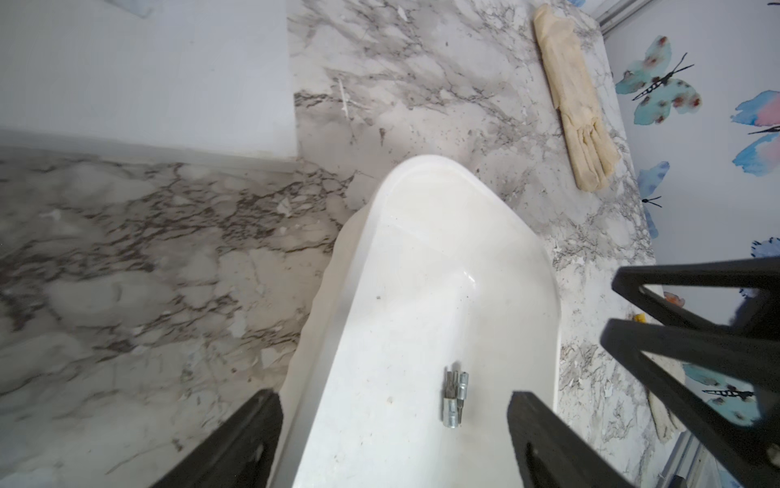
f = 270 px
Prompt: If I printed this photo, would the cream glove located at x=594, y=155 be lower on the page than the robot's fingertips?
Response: No

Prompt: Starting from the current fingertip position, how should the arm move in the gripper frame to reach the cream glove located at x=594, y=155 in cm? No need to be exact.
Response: Right 29 cm, up 2 cm, forward 34 cm

